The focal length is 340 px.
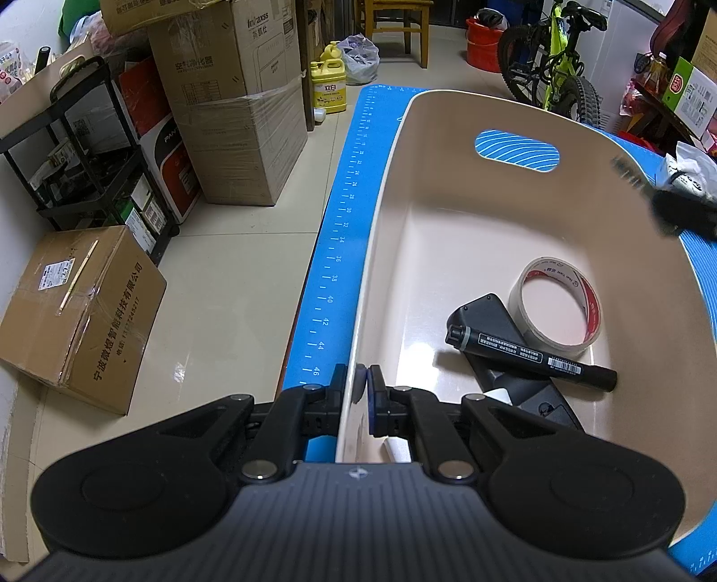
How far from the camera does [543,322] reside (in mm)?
244

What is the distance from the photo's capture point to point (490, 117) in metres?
0.234

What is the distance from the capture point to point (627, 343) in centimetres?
19.5

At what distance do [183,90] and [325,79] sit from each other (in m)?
0.680

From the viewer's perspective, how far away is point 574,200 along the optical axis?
0.859 feet

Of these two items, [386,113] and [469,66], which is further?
[469,66]

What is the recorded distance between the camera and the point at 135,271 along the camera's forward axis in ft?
2.181

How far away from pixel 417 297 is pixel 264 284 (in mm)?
633

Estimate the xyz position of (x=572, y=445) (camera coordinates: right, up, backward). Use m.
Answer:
(0.045, -0.033, -0.056)

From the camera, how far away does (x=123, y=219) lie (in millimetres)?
669

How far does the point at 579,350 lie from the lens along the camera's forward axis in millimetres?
212

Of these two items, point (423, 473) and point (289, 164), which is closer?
point (423, 473)

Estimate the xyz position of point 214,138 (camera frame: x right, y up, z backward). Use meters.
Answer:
(-0.391, 0.410, -0.762)

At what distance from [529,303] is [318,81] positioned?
125.8cm

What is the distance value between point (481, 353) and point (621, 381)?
125 millimetres

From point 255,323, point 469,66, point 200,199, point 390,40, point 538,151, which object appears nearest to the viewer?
point 538,151

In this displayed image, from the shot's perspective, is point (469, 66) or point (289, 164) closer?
point (289, 164)

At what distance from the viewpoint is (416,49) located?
5.920ft

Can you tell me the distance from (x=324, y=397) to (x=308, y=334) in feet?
0.426

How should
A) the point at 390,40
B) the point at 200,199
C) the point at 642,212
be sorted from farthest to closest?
the point at 390,40, the point at 200,199, the point at 642,212

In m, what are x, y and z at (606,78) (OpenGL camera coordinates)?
(1.045, 0.910, -0.902)

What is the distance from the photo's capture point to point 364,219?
0.297 metres

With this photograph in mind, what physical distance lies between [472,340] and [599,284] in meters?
0.151
